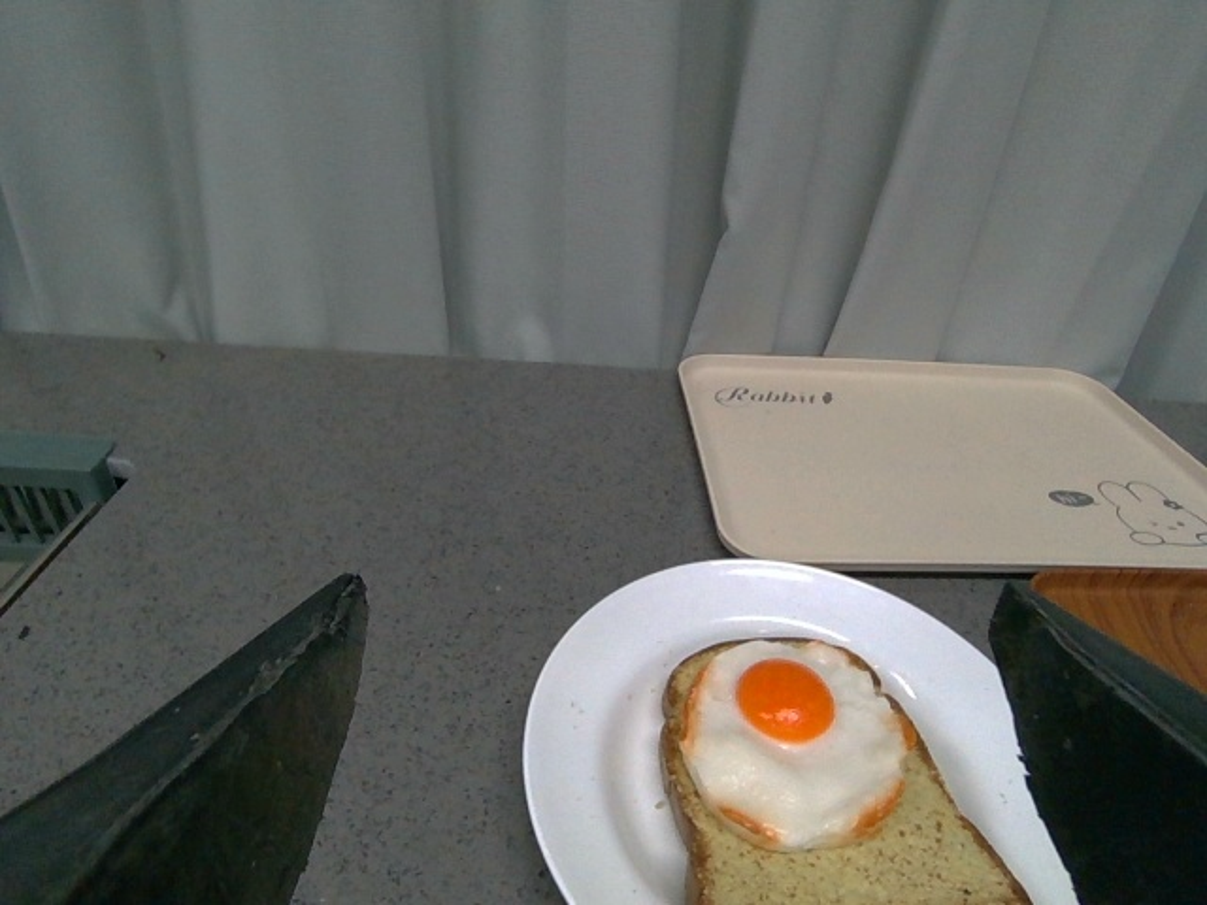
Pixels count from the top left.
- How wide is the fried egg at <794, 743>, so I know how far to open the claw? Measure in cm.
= 8.9
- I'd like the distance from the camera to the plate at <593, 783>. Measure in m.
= 0.300
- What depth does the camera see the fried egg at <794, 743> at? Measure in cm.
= 29.3
